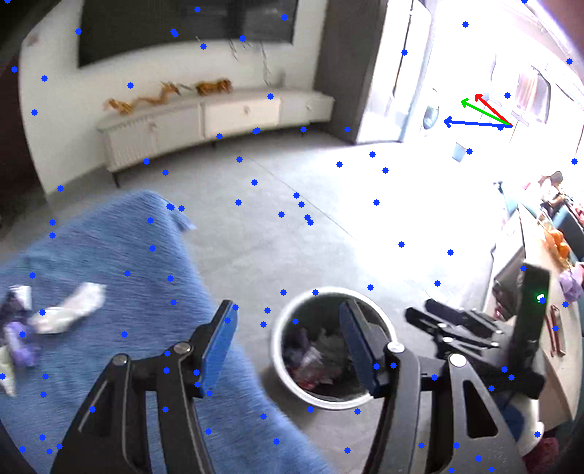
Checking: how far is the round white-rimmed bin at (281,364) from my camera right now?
34.6 centimetres
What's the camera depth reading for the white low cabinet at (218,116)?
122.5 centimetres
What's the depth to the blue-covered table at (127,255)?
21.8 centimetres
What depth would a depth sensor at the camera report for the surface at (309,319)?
49.7 centimetres
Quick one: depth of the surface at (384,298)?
78.3 centimetres
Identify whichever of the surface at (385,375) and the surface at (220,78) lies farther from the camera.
the surface at (220,78)
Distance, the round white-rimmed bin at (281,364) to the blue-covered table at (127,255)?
29.3 centimetres
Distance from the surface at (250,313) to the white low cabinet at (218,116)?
122.5 centimetres
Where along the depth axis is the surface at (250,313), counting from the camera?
68.4 centimetres
